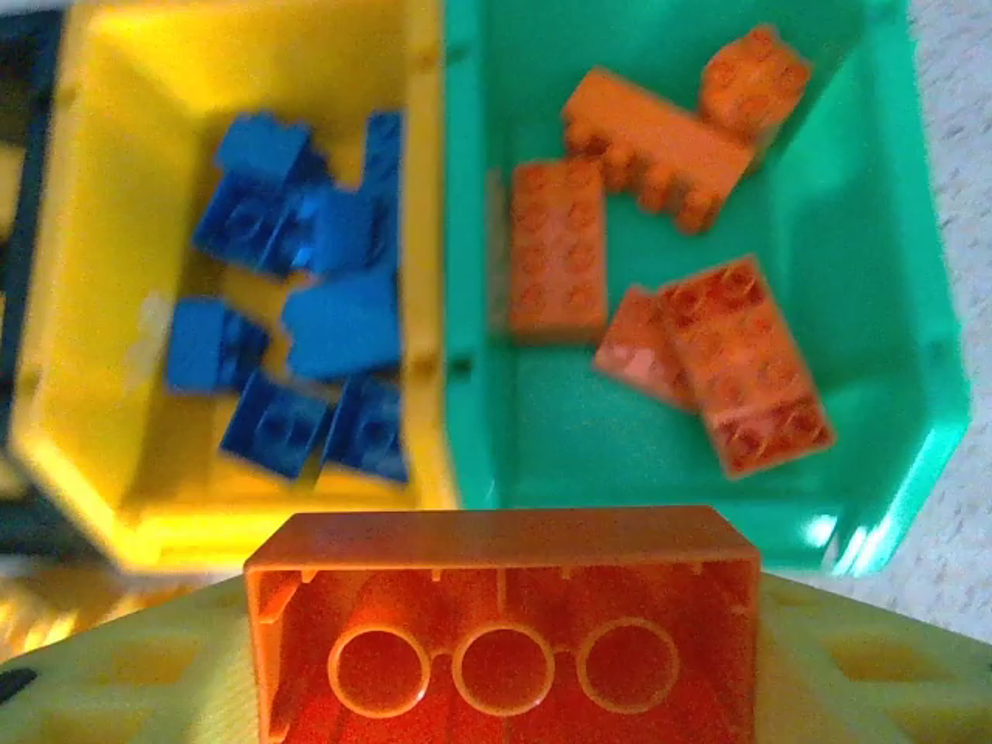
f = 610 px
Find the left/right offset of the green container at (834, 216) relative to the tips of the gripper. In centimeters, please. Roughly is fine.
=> 10 cm right
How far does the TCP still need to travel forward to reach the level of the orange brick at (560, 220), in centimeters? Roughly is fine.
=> 14 cm
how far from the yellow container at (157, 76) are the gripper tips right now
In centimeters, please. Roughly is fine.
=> 21 cm
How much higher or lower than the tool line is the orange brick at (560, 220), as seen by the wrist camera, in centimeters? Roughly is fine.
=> 3 cm up
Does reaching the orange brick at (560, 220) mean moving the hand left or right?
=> right
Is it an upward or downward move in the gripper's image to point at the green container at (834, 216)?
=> up
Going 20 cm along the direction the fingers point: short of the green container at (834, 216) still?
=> no
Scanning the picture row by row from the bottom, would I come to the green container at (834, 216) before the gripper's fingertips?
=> no
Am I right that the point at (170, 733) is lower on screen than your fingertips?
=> yes
